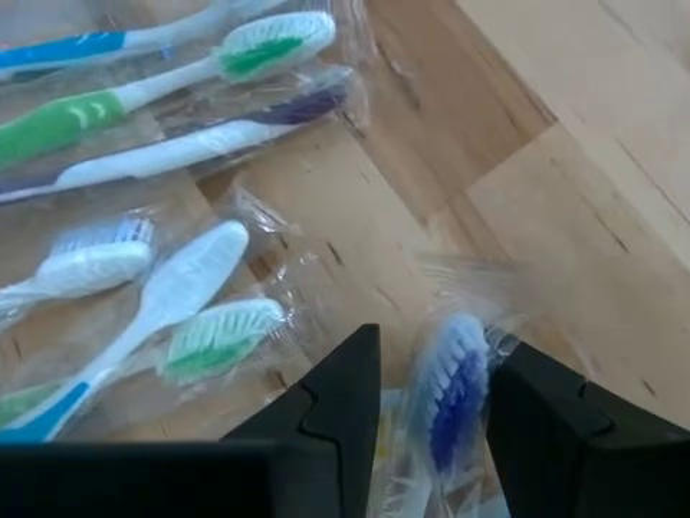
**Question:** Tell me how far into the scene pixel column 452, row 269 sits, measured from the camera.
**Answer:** It's 4.4 inches away.

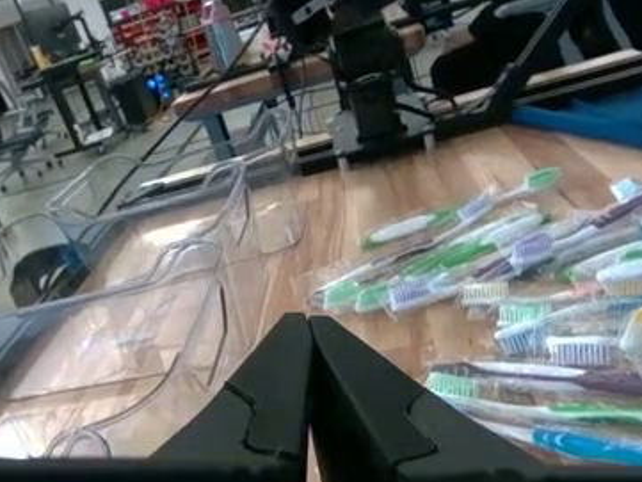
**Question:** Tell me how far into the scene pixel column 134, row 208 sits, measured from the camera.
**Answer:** It's 32.0 inches away.

